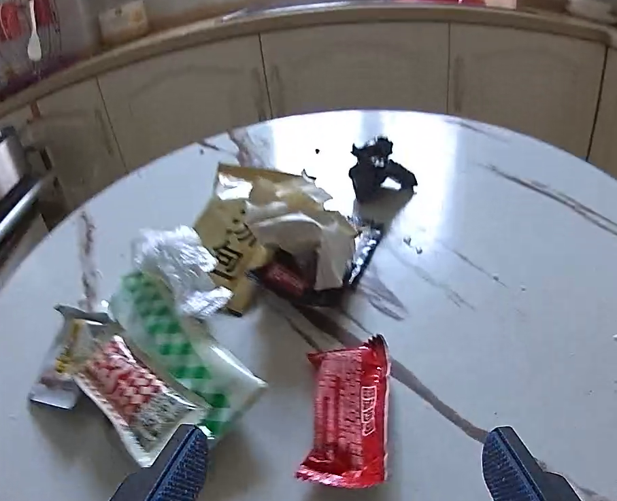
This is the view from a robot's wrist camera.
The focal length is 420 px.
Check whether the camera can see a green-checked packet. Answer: Yes.
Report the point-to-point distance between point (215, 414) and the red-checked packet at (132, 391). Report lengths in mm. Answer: 41
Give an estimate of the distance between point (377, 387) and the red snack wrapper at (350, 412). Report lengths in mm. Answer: 15
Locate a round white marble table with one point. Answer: (551, 305)
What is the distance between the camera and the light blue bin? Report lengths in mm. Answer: No light blue bin in this image.
